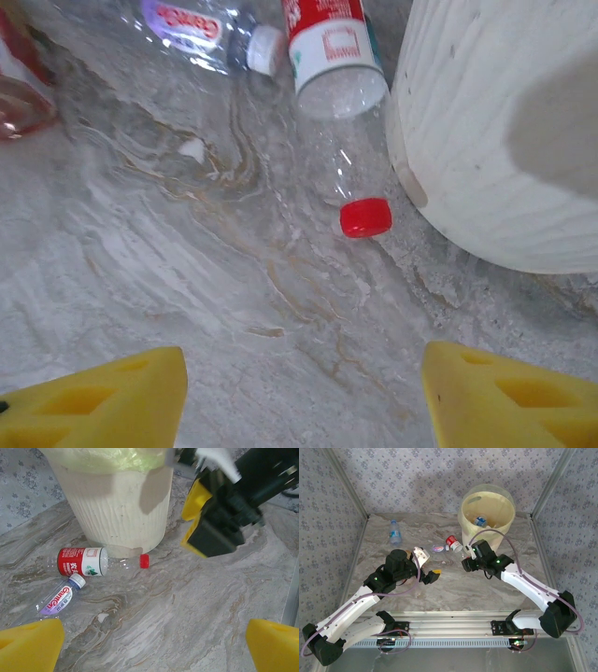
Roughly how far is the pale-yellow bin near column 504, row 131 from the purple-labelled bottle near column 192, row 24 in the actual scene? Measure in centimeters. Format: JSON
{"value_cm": 21.4}
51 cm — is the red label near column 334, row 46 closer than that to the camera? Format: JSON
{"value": true}
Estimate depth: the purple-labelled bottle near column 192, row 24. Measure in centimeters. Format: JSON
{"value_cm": 25.0}
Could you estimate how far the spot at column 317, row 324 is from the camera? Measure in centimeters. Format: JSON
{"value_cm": 25.0}
